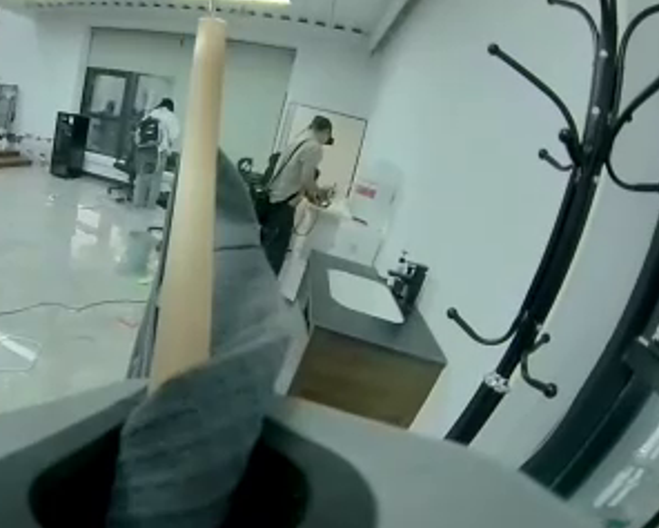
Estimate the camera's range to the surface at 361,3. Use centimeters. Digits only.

303.9

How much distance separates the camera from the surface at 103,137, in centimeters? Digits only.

370.5

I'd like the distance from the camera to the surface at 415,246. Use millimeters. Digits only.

1843

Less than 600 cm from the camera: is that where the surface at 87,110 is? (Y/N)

Y

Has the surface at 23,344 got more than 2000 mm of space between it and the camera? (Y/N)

N

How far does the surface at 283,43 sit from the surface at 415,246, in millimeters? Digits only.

3316

